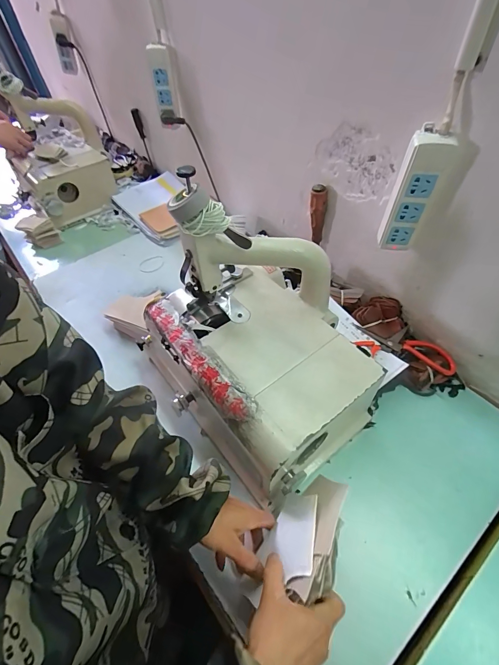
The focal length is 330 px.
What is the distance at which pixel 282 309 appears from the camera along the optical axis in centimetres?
56.2

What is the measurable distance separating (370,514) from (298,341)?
0.275m

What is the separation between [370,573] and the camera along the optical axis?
0.445 metres

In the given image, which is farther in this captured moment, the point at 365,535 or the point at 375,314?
the point at 375,314

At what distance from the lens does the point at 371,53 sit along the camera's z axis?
0.381m

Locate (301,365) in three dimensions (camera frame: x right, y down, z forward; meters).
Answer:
(0.076, 0.048, 0.485)

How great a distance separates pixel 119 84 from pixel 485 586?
145.7 cm

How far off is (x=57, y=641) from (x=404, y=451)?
1.632 feet

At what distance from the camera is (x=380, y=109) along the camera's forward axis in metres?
0.467

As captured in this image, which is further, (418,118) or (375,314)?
(375,314)

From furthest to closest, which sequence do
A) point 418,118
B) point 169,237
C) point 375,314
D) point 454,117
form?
point 169,237 > point 375,314 > point 418,118 > point 454,117

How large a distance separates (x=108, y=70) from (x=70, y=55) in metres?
0.226

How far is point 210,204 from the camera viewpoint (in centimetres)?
41.9

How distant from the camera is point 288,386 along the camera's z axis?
46.6 cm

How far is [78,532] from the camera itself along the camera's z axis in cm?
29.1

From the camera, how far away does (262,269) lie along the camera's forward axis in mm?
622

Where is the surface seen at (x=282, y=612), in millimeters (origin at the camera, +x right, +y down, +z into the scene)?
(33, 283, 336)

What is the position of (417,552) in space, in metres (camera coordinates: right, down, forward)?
(0.229, 0.300, 0.455)

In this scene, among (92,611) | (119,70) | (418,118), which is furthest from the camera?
(119,70)

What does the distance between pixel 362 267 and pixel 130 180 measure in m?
0.896

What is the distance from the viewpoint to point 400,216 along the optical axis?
0.496 m

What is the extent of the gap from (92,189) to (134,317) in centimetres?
55.3

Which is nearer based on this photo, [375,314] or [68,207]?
[375,314]
